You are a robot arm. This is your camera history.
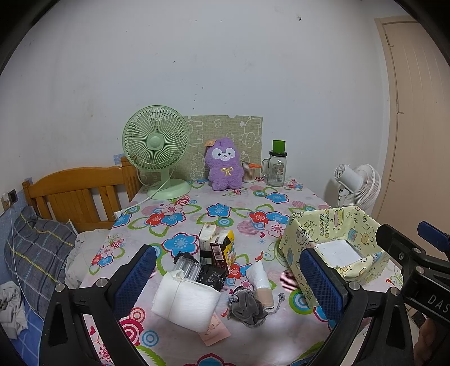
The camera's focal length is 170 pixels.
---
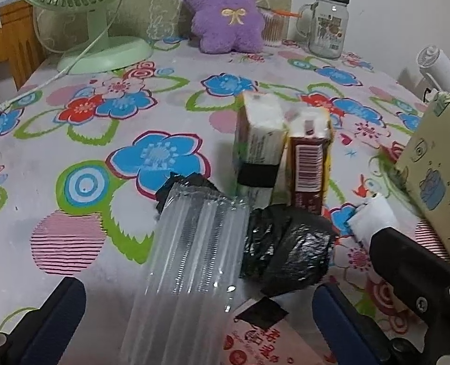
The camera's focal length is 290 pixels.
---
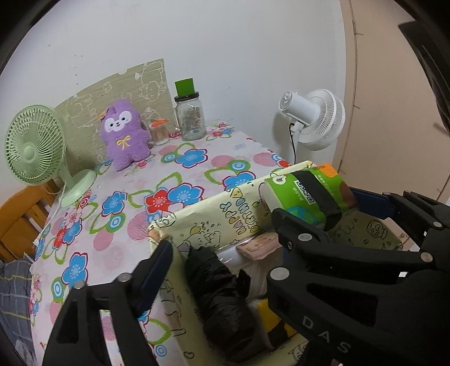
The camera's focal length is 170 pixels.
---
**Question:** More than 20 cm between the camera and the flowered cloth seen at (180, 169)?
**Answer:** yes

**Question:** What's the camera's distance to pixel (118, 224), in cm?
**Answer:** 28.3

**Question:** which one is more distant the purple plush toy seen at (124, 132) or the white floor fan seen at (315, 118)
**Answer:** white floor fan

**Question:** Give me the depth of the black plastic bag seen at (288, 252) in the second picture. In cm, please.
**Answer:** 14.1

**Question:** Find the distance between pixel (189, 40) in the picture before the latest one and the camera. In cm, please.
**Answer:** 54.8

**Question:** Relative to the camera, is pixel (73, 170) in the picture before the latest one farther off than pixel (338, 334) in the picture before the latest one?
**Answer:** yes

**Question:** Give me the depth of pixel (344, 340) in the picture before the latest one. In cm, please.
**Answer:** 8.1

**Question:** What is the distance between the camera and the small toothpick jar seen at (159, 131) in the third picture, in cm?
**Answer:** 48.3

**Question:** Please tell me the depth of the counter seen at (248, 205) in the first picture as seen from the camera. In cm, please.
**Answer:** 54.5

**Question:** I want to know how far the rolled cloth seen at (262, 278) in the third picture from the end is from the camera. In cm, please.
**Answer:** 26.7

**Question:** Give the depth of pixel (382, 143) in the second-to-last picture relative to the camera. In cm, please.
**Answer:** 30.0

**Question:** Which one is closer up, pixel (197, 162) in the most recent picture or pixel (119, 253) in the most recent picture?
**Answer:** pixel (119, 253) in the most recent picture

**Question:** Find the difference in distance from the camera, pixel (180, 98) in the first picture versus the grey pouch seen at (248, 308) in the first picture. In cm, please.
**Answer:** 42.4

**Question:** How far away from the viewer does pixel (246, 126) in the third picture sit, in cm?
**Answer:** 71.1

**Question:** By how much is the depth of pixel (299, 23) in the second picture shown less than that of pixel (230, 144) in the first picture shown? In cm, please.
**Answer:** 10.4

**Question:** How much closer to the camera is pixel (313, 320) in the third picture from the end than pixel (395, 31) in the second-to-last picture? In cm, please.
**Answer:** 47.5

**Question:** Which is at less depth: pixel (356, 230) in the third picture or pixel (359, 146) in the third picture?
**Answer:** pixel (356, 230) in the third picture

